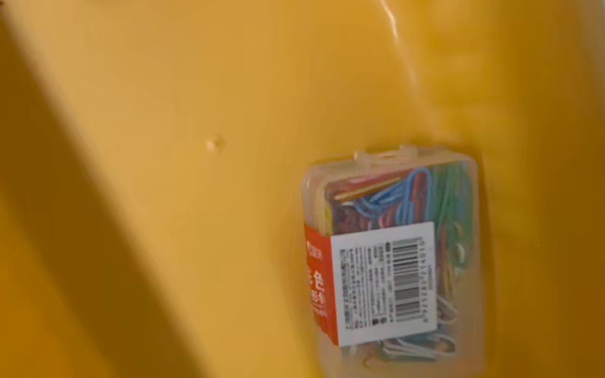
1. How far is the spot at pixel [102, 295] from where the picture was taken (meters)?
The spot at pixel [102, 295] appears at a camera distance of 0.157 m.
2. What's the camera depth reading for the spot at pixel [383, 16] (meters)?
From the viewpoint of this photo, the spot at pixel [383, 16] is 0.163 m away.
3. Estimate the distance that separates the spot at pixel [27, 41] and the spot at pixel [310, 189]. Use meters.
A straight line from the spot at pixel [27, 41] to the spot at pixel [310, 189] would be 0.092 m long.
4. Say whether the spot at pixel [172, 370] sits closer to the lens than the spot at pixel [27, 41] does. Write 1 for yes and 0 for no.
0
